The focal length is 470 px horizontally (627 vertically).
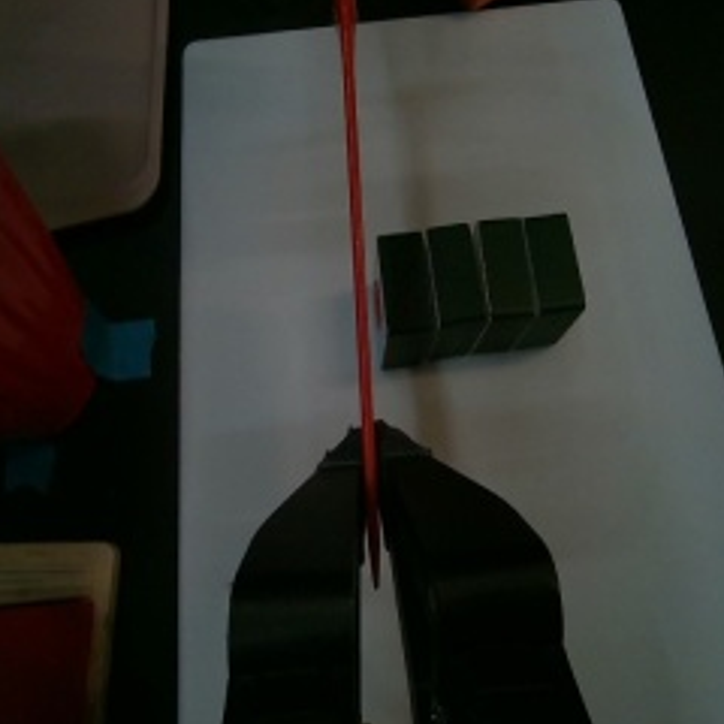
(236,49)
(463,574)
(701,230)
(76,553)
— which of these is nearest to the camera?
(463,574)

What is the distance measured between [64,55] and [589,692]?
38.1 cm

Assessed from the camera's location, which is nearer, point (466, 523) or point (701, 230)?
point (466, 523)

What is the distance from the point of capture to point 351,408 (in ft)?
0.74

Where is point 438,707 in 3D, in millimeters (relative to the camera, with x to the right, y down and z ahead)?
(13, 43, 75)

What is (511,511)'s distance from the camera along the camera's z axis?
0.282 feet

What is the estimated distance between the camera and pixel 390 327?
0.20m

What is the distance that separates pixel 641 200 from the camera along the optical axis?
0.26 m

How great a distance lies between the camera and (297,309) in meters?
0.24

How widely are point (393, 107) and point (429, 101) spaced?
21mm

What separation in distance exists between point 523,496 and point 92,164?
26.7 cm

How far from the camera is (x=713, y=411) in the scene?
225mm

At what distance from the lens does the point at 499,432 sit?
222 millimetres

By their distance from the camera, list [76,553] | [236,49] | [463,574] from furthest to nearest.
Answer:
[236,49] → [76,553] → [463,574]

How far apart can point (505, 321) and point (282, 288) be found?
11.2 centimetres

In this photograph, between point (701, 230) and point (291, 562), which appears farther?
point (701, 230)

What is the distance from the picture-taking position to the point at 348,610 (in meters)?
0.07

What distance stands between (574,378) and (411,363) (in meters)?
0.08

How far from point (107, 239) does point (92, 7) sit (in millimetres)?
130

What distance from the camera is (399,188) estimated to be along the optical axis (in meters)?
0.26

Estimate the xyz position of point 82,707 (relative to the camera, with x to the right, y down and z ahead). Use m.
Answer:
(-0.116, 0.108, 0.188)

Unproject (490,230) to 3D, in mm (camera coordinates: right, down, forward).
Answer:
(57, -44, 208)

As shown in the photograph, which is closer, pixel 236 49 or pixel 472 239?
pixel 472 239
